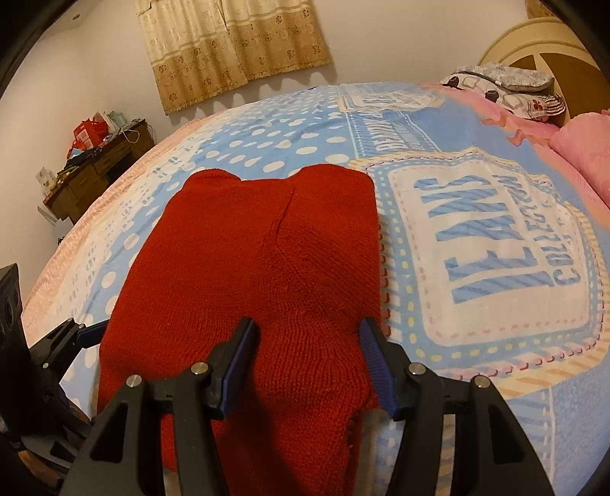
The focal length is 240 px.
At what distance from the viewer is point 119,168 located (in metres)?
1.447

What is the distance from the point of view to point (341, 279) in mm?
125

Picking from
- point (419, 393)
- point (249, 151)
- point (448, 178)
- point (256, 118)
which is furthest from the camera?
point (256, 118)

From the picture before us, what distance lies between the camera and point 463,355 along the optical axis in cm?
10.7

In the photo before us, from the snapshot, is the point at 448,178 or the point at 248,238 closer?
the point at 248,238

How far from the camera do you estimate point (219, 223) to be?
0.169 meters

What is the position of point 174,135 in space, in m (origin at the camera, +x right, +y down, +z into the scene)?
(-0.622, -0.595, 0.850)

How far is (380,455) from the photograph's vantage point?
0.084 metres

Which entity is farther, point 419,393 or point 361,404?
point 361,404

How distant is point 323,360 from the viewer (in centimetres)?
10.1

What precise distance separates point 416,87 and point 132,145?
212.1 centimetres

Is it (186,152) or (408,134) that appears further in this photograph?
(186,152)

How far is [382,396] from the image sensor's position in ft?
0.244

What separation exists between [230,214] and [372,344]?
5.44 inches

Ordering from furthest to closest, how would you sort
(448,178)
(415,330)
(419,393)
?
(448,178)
(415,330)
(419,393)

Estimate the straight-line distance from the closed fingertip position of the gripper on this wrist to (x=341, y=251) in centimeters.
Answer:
4.7

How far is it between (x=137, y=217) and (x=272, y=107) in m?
0.587

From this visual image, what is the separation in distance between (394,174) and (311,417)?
238 millimetres

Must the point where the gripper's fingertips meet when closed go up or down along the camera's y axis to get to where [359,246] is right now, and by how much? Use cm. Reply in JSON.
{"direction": "up", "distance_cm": 4.6}

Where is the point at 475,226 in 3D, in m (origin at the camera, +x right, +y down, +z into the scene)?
(0.144, -0.031, 0.162)

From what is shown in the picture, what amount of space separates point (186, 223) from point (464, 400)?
0.703ft

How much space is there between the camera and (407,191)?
20.9 cm

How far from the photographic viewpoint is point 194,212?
0.608 feet

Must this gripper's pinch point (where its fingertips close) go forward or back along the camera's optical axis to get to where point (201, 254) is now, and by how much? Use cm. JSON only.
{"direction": "forward", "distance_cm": 2.4}

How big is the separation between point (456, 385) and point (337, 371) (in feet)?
0.173

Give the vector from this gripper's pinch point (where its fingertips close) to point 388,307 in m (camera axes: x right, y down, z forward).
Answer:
(0.050, -0.008, 0.011)

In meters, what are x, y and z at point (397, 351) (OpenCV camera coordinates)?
(0.036, 0.036, 0.085)
